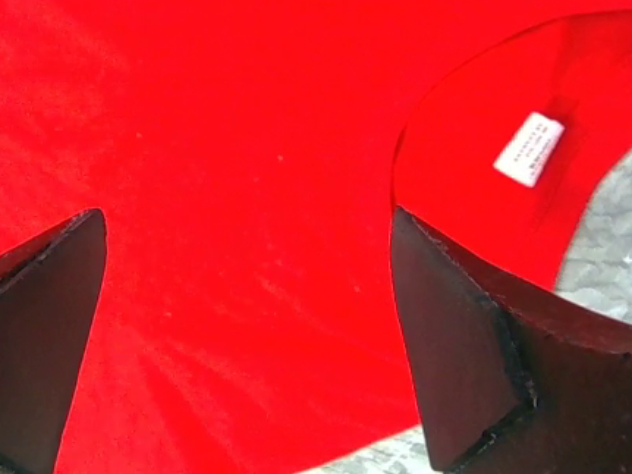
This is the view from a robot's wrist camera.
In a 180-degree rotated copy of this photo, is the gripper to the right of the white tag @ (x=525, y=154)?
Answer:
Yes
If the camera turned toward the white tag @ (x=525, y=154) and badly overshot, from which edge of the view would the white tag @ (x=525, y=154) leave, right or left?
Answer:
Left
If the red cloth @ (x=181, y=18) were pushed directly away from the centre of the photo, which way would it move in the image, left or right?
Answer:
Left
